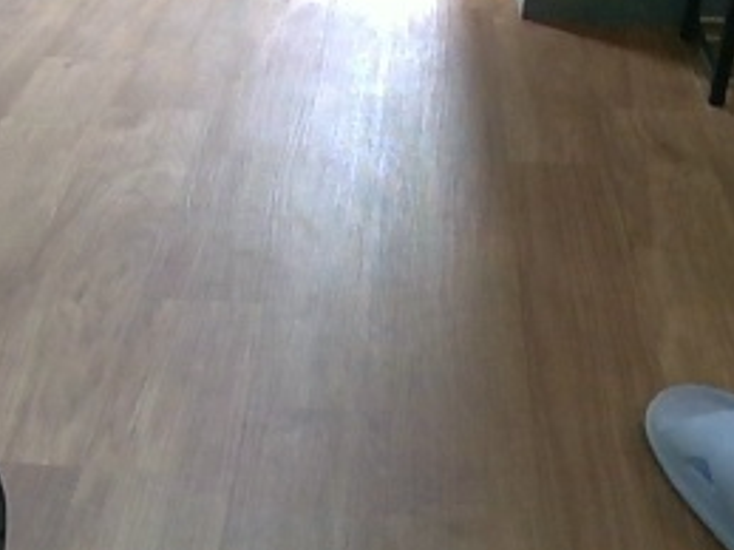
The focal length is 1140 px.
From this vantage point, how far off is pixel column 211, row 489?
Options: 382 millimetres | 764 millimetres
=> 764 millimetres
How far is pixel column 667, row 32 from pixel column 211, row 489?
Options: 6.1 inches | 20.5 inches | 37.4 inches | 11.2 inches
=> 37.4 inches
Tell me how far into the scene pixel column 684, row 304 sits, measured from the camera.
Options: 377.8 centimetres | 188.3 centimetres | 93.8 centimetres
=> 93.8 centimetres
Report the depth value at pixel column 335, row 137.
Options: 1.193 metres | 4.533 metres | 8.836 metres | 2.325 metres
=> 1.193 metres
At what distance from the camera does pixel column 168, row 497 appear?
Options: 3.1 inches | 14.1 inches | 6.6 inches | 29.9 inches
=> 29.9 inches
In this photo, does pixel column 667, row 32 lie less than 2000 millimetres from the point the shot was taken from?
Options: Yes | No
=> Yes
